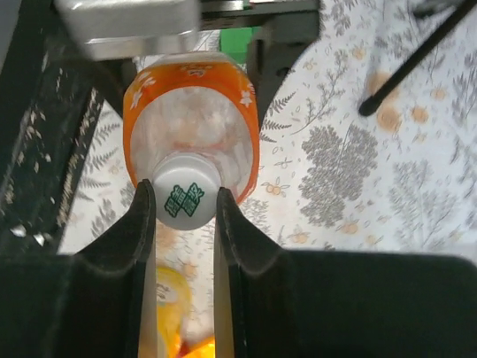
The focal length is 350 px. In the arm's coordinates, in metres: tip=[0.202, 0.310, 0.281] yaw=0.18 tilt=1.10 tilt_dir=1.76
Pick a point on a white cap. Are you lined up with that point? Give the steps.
White cap: at (187, 180)
Spot straight below the gripper: (190, 193)
Gap right in the image: about -0.001 m
Gap up in the image: about 0.004 m
Image right, in the arm's axes = (cos(yaw), sin(yaw)) = (cos(0.18), sin(0.18)) = (0.984, 0.179)
Image up, in the arm's axes = (-sin(yaw), cos(yaw)) = (-0.179, 0.984)
Move = gap right * image right + gap up * image up = -0.001 * (0.984, 0.179) + 0.004 * (-0.179, 0.984) = (-0.002, 0.004) m
New position = tip + move = (0.202, 0.310) + (-0.002, 0.004) = (0.200, 0.314) m
Length of the move = sqrt((-0.002)^2 + 0.004^2) = 0.004 m
Lined up (within 0.02 m)? 0.004 < 0.02, so yes
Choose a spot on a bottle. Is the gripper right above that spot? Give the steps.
Bottle: at (190, 125)
Spot straight below the gripper: (190, 193)
Gap right in the image: about 0.000 m
Gap up in the image: about 0.037 m
Image right, in the arm's axes = (cos(yaw), sin(yaw)) = (cos(0.18), sin(0.18)) = (0.984, 0.179)
Image up, in the arm's axes = (-sin(yaw), cos(yaw)) = (-0.179, 0.984)
Move = gap right * image right + gap up * image up = 0.000 * (0.984, 0.179) + 0.037 * (-0.179, 0.984) = (-0.007, 0.036) m
New position = tip + move = (0.202, 0.310) + (-0.007, 0.036) = (0.195, 0.346) m
Length of the move = sqrt((-0.007)^2 + 0.036^2) = 0.037 m
Lined up (within 0.02 m)? 0.037 >= 0.02, so no
